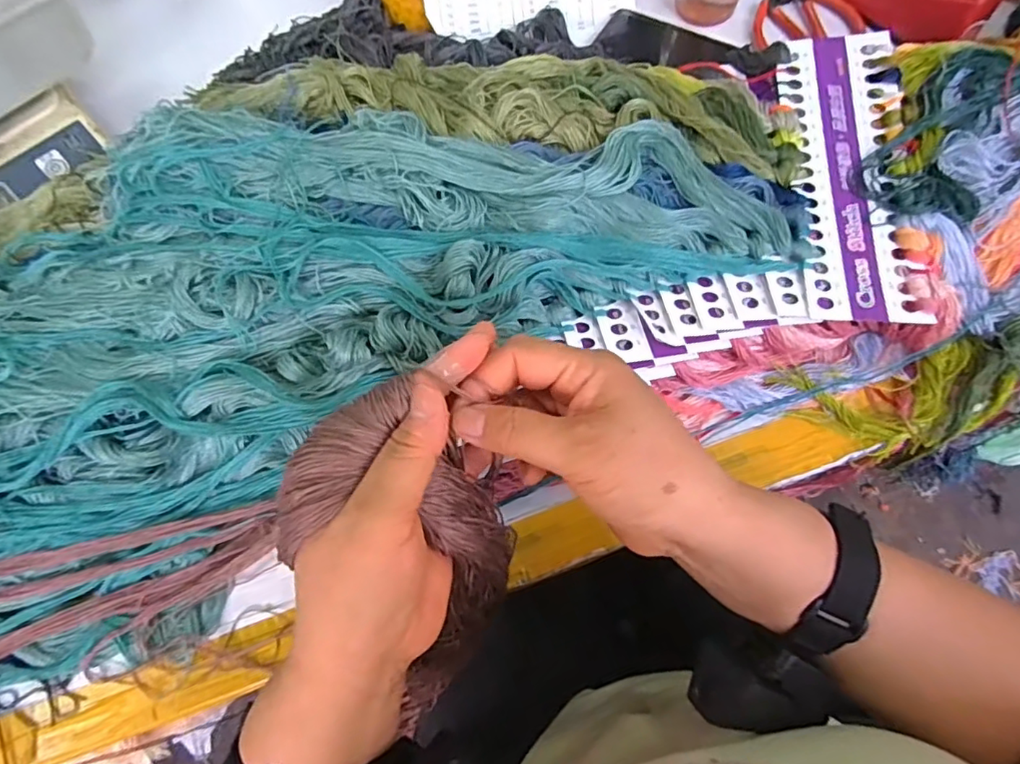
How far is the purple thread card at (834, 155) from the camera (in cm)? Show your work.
Endpoints: (826, 37), (870, 322)
Physical size ≈ 21.1 cm
Size in pixels = √((870 - 826)² + (322 - 37)²) = 288 px
Focal length ≈ 580 px
Distance = focal length · physical size / size in pixels = 580 · 21.1 / 288 = 42.5 cm
